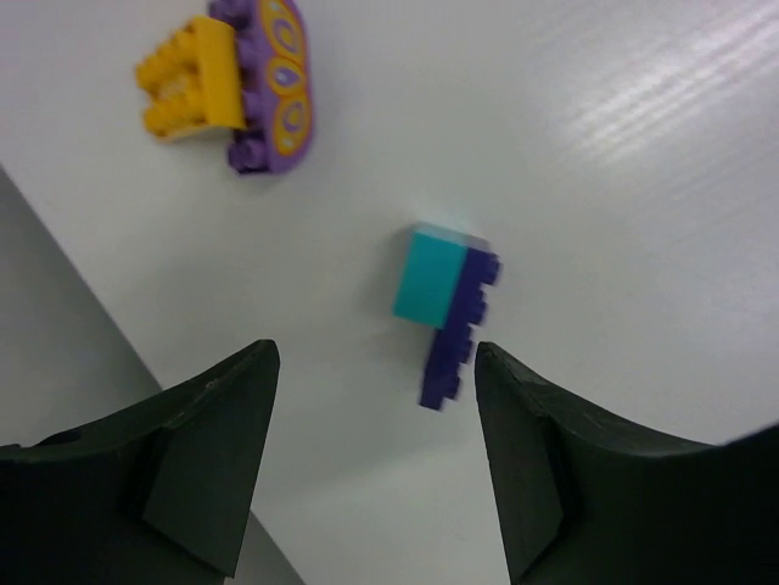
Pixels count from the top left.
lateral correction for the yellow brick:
left
